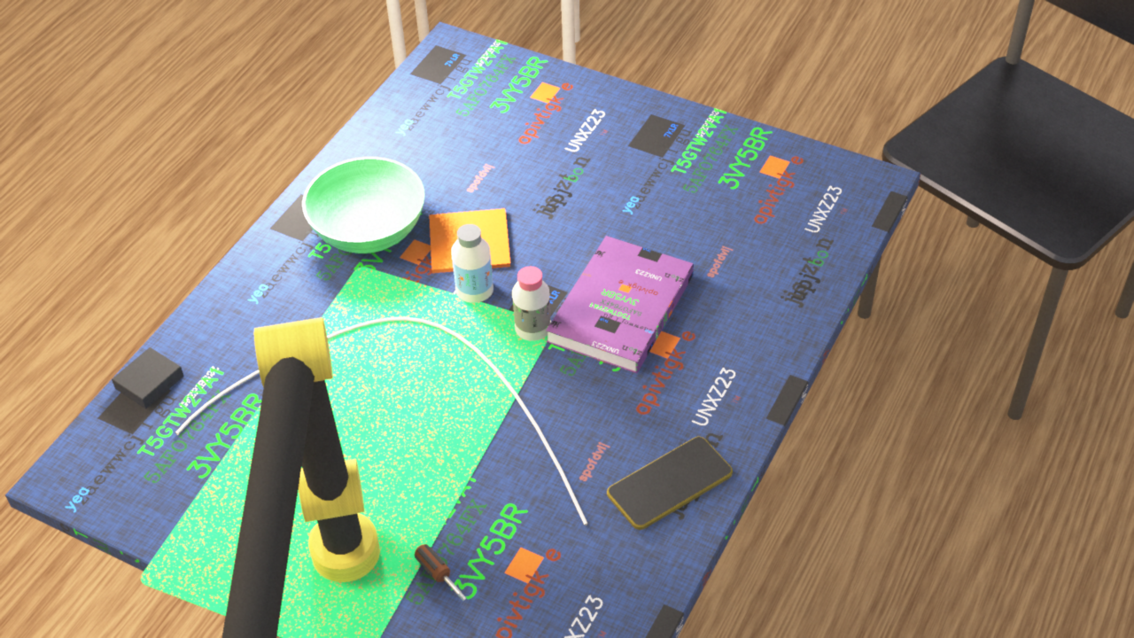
The difference in camera distance, the bowl near (364, 204) minus the phone near (669, 482), is 1.1 ft.
From where the picture was taken, the surface at (314, 196) is about 6.8 ft away.
The distance from the camera to the bottle near (531, 305) is 6.2 ft.
The image puts the surface at (183, 130) at a depth of 12.0 ft.
In camera coordinates, the surface at (331, 523) has a depth of 5.4 ft.
Along the camera's viewing axis, the surface at (572, 324) is 6.3 ft out.
The distance of the phone near (669, 482) from the surface at (331, 523) is about 1.3 ft.
